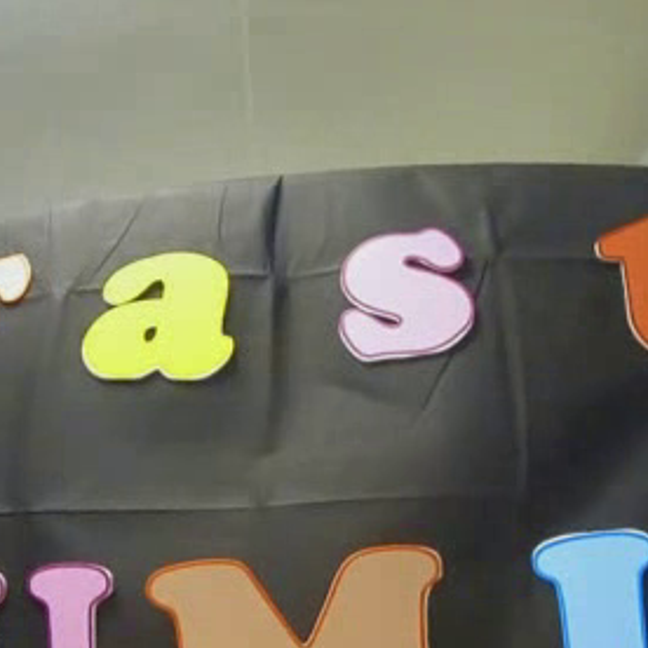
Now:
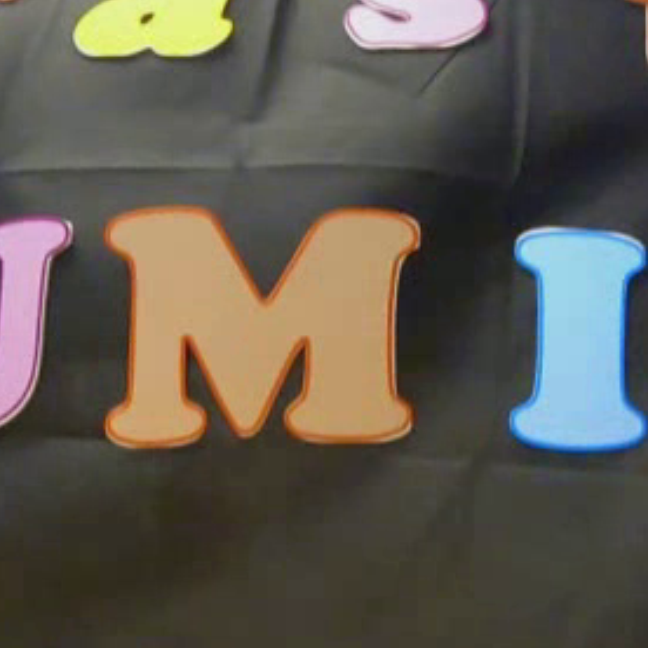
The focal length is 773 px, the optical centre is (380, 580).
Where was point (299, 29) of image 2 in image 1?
[297, 341]
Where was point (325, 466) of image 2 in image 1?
out of view
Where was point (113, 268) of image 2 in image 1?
[157, 621]
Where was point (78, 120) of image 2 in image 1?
[100, 454]
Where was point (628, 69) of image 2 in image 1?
[612, 342]
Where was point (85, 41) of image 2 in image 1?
[94, 359]
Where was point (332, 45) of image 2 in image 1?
[331, 359]
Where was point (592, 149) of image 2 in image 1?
[592, 437]
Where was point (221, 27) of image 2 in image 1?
[224, 344]
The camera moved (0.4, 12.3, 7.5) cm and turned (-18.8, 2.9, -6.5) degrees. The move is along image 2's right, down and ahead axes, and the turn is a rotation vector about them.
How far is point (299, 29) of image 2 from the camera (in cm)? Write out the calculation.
In image 1: (297, 341)
Lens distortion: too large to triangulate
Estimated depth ~ 78.1 cm
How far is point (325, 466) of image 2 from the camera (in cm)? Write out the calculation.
In image 1: out of view, so can't triangulate
Estimated depth ~ 85.6 cm
